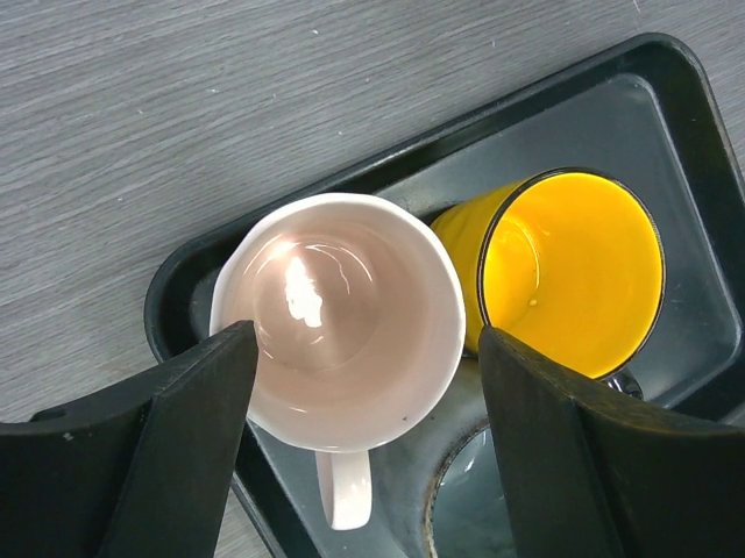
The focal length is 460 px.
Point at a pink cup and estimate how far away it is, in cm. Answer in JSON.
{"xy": [343, 319], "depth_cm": 20.6}
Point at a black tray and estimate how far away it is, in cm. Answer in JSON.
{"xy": [652, 104], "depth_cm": 28.9}
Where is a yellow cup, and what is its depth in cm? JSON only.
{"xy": [570, 272], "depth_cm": 23.8}
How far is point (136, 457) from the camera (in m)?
0.075
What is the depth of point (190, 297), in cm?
22.2
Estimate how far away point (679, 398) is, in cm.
30.1
